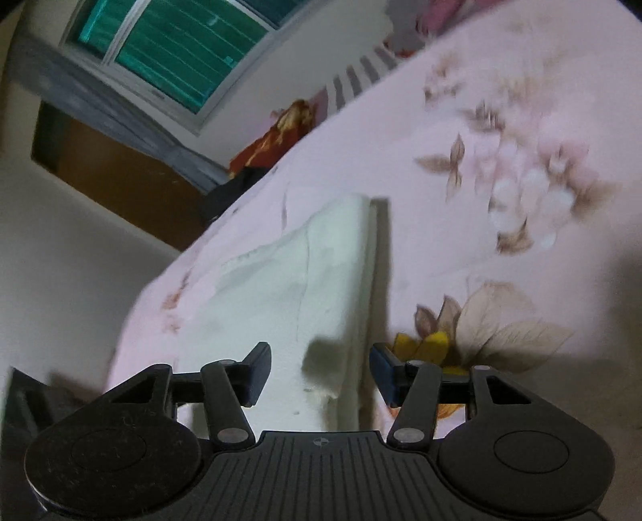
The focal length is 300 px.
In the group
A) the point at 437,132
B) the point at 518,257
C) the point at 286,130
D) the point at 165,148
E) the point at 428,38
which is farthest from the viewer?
the point at 165,148

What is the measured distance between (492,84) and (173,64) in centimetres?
196.6

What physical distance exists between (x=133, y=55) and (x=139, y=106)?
0.382 meters

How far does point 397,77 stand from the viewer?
322mm

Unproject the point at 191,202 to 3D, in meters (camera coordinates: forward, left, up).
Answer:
(2.172, 1.034, 0.604)

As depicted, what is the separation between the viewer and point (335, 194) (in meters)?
0.302

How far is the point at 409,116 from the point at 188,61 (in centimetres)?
183.7

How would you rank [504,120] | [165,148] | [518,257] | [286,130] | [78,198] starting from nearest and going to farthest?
[518,257], [504,120], [286,130], [165,148], [78,198]

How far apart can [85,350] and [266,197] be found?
231.6 centimetres

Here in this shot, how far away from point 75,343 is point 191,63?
7.150ft

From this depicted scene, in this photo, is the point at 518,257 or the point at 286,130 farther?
the point at 286,130

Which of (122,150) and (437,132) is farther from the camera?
(122,150)

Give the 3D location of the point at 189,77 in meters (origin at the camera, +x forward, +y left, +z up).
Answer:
(1.442, 0.834, 1.274)

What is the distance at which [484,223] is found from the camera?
0.555ft

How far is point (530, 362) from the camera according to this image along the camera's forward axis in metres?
0.117

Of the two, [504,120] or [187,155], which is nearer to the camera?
[504,120]

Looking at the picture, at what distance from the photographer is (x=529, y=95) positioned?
0.547 feet

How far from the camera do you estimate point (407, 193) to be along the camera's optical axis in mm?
231

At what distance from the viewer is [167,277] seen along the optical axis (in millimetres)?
705

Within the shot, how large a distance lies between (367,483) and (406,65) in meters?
0.439

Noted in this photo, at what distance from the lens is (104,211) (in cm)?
217.9

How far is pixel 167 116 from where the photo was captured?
159.2 centimetres

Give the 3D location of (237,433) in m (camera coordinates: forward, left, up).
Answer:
(0.056, 0.018, -0.033)
